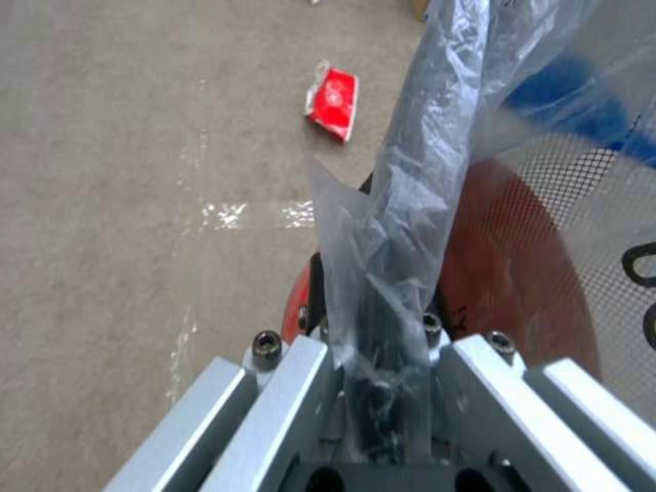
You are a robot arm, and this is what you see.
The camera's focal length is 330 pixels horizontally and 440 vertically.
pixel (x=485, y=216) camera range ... 8.8 in.
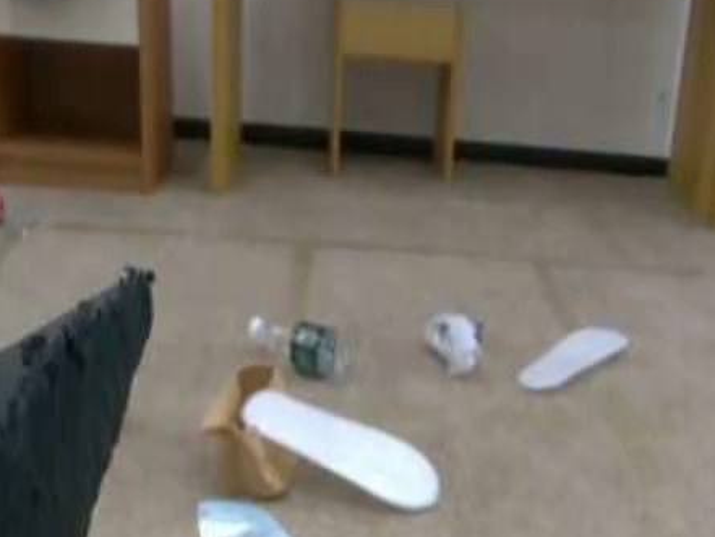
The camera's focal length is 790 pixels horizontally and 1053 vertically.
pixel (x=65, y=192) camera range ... 77.2 in.
